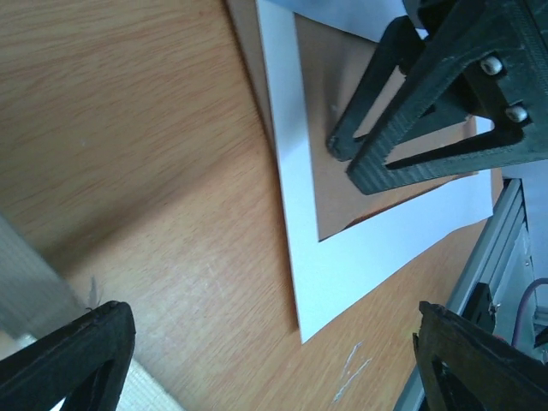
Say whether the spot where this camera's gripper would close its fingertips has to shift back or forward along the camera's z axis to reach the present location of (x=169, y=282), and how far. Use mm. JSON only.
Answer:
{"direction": "forward", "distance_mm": 41}

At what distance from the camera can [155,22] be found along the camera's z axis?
128 mm

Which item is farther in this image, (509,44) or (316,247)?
(316,247)

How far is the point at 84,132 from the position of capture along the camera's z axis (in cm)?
11.4

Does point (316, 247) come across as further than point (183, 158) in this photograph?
Yes

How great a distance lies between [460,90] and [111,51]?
0.17 m

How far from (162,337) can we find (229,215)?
0.06 metres

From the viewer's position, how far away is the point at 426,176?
5.58 inches

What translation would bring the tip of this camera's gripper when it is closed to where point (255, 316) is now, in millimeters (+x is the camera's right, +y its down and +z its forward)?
(-8, 23, 72)

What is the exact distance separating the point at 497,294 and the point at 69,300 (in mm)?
490

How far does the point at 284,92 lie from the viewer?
172 millimetres

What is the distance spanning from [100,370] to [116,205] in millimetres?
58

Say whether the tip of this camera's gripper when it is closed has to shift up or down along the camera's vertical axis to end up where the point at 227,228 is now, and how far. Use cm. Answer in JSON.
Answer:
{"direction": "up", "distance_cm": 2.2}

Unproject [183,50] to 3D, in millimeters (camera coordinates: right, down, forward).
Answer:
(-36, -63, 136)

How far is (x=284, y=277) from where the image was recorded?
180mm

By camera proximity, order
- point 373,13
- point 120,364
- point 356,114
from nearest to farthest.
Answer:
point 120,364 < point 356,114 < point 373,13

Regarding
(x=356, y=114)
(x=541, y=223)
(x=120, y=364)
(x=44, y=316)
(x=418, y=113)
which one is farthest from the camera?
(x=541, y=223)

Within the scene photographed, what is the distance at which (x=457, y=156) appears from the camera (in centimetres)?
13.4

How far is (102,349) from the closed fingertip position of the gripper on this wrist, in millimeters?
44

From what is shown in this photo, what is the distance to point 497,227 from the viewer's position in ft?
1.42

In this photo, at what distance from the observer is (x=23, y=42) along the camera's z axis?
0.10 metres

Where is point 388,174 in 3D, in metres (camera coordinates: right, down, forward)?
(0.050, -0.012, 0.144)

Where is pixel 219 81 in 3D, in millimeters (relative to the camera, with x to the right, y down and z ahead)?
(-23, -54, 149)

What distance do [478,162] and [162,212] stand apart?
0.420 feet

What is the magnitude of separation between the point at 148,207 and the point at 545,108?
14.8cm

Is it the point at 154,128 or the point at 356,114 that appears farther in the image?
the point at 356,114

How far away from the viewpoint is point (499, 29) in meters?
0.11
